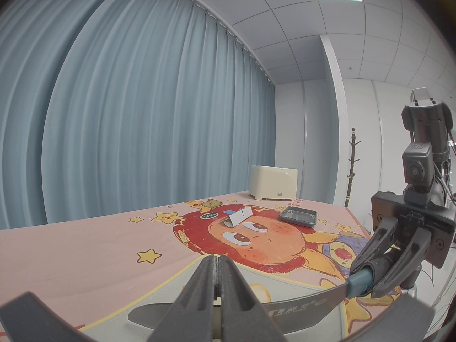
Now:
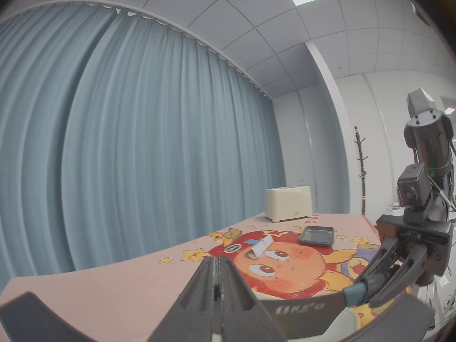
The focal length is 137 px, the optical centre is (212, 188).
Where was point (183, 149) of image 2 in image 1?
[174, 116]
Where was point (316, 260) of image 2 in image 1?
[296, 237]
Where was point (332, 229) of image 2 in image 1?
[314, 212]
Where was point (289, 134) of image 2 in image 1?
[286, 123]
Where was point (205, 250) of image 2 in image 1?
[180, 215]
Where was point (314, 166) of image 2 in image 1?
[304, 158]
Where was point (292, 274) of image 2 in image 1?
[269, 247]
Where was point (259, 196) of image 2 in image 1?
[245, 178]
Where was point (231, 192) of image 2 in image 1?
[218, 168]
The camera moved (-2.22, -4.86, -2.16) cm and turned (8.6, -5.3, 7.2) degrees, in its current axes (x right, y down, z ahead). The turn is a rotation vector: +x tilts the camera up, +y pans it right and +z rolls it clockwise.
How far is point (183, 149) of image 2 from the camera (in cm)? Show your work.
Match in image 1: (174, 116)
Lens distortion: too large to triangulate
Depth ≈ 103.4 cm
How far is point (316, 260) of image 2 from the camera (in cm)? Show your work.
Match in image 1: (296, 237)
Lens distortion: too large to triangulate
Depth ≈ 24.4 cm
